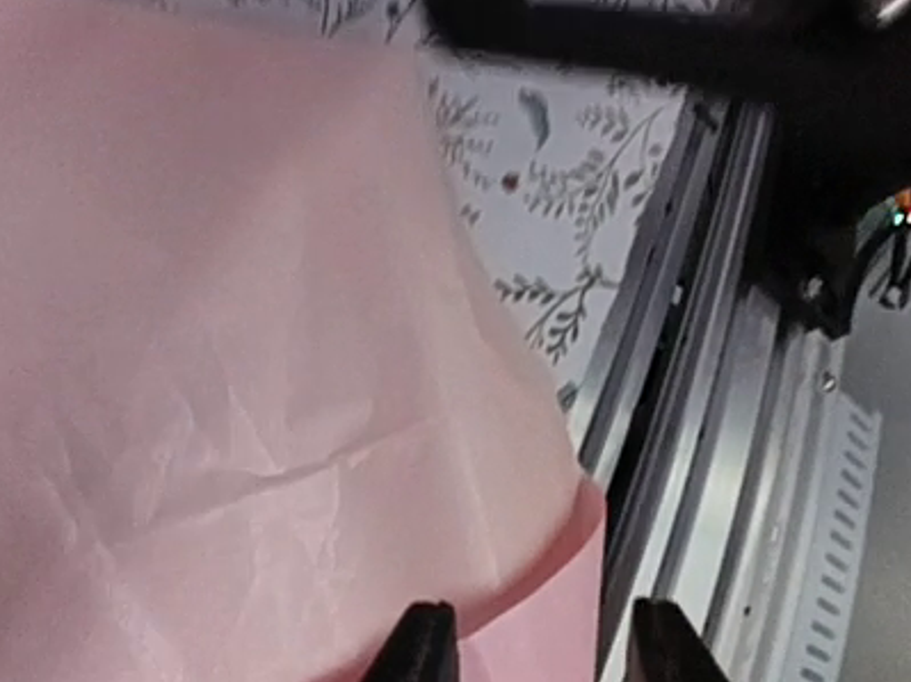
> The pink paper near 186,398: how far in front of the fingers, along the direction the hand points?
A) 17 cm
B) 10 cm
B) 10 cm
> Relative to my fingertips, how far to the side is the pink paper near 186,398?
A) right 10 cm
B) left 10 cm
B) left 10 cm
